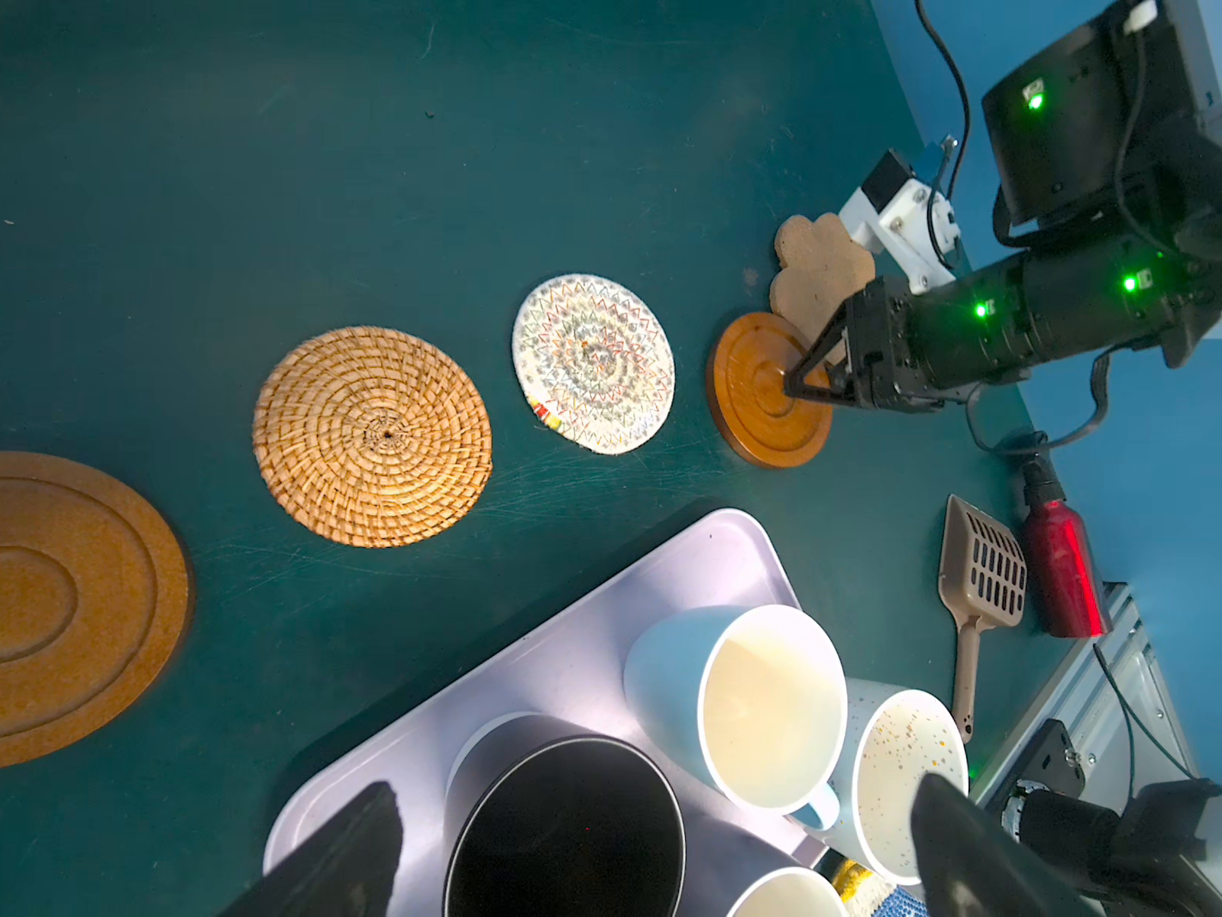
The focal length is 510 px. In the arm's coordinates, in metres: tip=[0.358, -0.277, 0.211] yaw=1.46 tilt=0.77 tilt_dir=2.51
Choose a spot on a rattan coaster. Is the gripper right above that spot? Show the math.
Rattan coaster: pixel (370, 437)
Where the gripper would land: (482, 676)
Error right in the image ≈ -0.061 m
Error up in the image ≈ 0.111 m
Image right, in the arm's axes = (cos(yaw), sin(yaw)) = (cos(1.46), sin(1.46)) = (0.111, 0.994)
Image up, in the arm's axes = (-sin(yaw), cos(yaw)) = (-0.994, 0.111)
Move = error right × image right + error up × image up = -0.061 × (0.111, 0.994) + 0.111 × (-0.994, 0.111) = (-0.117, -0.048) m
New position = tip + move = (0.358, -0.277) + (-0.117, -0.048) = (0.241, -0.325) m
Distance to move = √((-0.117)² + (-0.048)²) = 0.126 m
Lined up (within 0.02 m)? 0.126 ≥ 0.02, so no
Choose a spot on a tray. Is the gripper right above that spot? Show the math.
Tray: pixel (558, 673)
Where the gripper would land: (482, 676)
Error right in the image ≈ 0.040 m
Error up in the image ≈ -0.002 m
Image right, in the arm's axes = (cos(yaw), sin(yaw)) = (cos(1.46), sin(1.46)) = (0.111, 0.994)
Image up, in the arm's axes = (-sin(yaw), cos(yaw)) = (-0.994, 0.111)
Move = error right × image right + error up × image up = 0.040 × (0.111, 0.994) + (-0.002) × (-0.994, 0.111) = (0.006, 0.040) m
New position = tip + move = (0.358, -0.277) + (0.006, 0.040) = (0.364, -0.237) m
Distance to move = √(0.006² + 0.040²) = 0.040 m
Lined up (within 0.02 m)? 0.040 ≥ 0.02, so no
